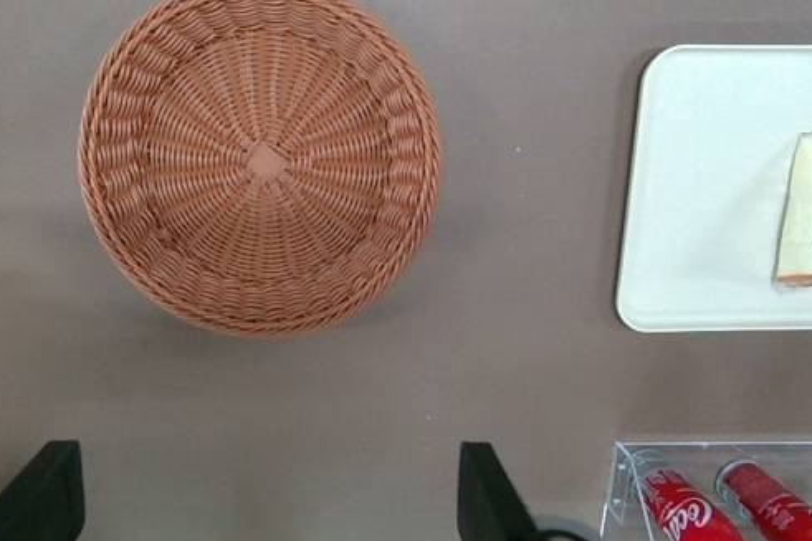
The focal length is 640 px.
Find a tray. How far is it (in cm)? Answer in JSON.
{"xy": [725, 110], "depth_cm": 57.4}
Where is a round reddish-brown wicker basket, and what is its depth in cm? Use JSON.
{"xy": [262, 143], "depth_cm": 55.9}
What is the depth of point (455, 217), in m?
0.592
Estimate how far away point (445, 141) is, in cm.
57.4
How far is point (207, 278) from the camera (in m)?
0.575
